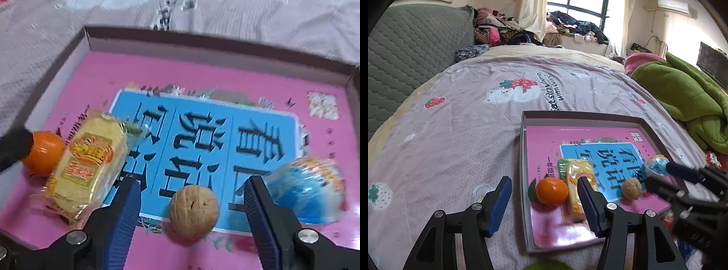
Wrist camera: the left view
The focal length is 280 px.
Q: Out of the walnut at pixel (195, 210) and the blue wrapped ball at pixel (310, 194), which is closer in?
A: blue wrapped ball
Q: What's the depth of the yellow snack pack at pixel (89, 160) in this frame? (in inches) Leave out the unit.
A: 7.1
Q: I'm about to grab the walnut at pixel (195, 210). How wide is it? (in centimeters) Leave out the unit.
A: 3.1
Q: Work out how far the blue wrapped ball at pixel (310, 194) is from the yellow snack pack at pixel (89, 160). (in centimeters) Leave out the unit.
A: 14.3
